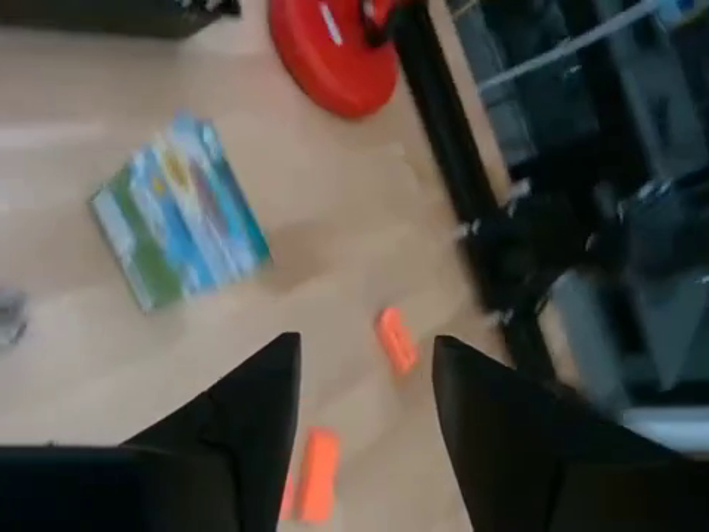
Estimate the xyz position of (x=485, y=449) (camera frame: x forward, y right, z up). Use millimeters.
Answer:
(80, 21, -30)

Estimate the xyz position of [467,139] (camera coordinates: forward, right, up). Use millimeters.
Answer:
(589, 135, 152)

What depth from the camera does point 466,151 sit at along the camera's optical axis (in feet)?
1.918

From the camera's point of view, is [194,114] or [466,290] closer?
[194,114]

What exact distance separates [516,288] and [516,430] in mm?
502

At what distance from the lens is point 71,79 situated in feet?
0.885

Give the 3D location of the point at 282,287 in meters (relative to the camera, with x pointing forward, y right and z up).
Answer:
(0.353, -0.054, -0.016)

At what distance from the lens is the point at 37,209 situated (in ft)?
0.792

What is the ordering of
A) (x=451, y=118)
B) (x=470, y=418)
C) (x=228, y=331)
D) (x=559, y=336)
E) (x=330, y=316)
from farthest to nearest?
(x=559, y=336)
(x=451, y=118)
(x=330, y=316)
(x=228, y=331)
(x=470, y=418)

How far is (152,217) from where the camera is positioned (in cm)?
23.3

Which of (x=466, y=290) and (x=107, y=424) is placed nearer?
(x=107, y=424)

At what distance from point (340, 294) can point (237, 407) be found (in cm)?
32.8

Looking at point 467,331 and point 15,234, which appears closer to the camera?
point 15,234

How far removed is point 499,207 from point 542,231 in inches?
3.99

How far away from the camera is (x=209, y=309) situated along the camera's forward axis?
304 mm

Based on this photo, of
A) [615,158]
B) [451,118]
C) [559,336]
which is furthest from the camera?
[615,158]

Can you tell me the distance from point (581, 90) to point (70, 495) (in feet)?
3.174

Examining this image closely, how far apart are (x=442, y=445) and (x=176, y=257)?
324 mm

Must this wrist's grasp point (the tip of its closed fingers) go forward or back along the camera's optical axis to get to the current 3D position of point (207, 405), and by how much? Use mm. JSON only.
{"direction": "back", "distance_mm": 42}

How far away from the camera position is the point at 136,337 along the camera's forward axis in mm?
265

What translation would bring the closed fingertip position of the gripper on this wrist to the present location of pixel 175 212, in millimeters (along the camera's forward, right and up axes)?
(115, -89, 46)

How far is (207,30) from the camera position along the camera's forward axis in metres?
0.354

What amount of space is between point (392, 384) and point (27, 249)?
29.4cm

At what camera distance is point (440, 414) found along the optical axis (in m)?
0.100

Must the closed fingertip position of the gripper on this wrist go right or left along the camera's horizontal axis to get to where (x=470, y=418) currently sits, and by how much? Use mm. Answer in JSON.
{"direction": "right", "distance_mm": 18}

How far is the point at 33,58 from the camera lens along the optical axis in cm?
25.6

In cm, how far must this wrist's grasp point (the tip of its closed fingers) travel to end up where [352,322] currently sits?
29.0
